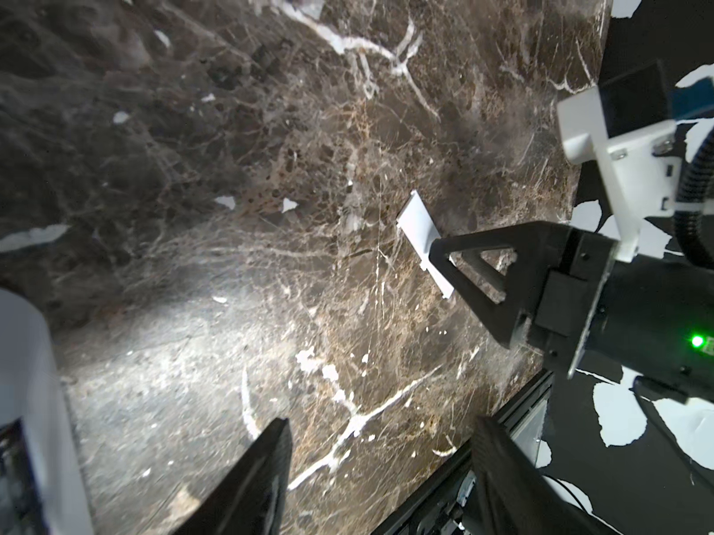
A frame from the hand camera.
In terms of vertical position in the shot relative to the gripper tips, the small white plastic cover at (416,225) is further up.
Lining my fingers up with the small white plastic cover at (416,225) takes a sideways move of 0.028 meters right.
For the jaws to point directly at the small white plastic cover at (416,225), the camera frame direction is up.
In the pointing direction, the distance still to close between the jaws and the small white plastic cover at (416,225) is 0.138 meters.
